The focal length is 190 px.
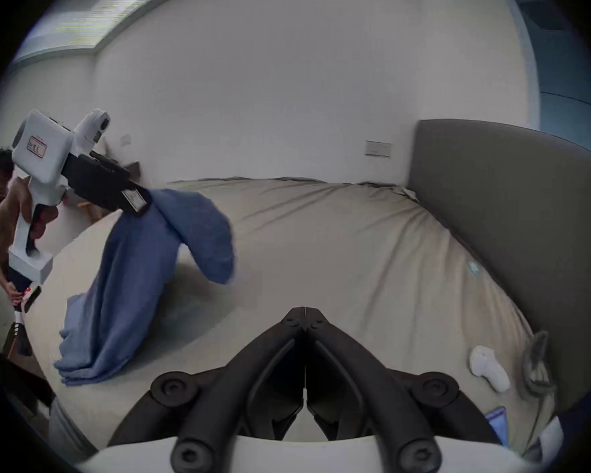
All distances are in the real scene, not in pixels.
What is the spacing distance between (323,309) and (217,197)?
0.854 m

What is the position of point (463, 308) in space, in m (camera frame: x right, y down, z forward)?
(0.422, 0.188, 0.331)

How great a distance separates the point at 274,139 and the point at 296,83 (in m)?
0.404

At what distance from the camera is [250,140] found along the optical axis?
3.794ft

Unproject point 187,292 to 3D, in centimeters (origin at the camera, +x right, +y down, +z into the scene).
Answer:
(-27.1, 14.0, 41.8)

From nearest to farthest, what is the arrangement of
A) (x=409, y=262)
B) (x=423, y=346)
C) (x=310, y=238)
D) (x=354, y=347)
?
(x=354, y=347) < (x=423, y=346) < (x=409, y=262) < (x=310, y=238)

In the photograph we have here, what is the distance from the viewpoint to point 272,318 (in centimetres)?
36.9

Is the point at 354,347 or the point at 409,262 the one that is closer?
the point at 354,347

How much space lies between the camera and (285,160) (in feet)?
3.972

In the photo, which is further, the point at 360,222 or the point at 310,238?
the point at 360,222

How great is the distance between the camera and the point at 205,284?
0.445 metres

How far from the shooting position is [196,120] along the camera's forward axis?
1095mm

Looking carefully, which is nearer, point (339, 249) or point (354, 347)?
point (354, 347)

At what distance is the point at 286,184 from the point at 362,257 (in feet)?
2.561

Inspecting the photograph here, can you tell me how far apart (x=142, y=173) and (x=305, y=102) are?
1.561 metres

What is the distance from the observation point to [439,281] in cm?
42.5

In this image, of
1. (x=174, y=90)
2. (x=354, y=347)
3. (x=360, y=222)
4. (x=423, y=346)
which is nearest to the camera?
(x=354, y=347)

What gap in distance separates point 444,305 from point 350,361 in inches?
18.43

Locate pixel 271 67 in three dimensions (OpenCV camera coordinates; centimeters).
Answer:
(-16.7, -105.9, 88.0)

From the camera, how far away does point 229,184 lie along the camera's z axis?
1.190m

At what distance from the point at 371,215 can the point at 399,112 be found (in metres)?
0.793

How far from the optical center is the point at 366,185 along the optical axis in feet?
3.946

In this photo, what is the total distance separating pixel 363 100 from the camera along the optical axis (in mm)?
933
